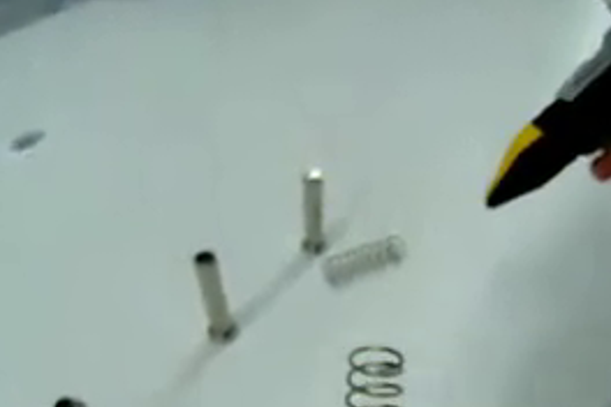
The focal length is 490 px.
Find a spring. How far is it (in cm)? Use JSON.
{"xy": [380, 253], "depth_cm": 30.8}
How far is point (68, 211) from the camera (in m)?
0.338
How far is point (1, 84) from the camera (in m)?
0.552
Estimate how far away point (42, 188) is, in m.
0.359
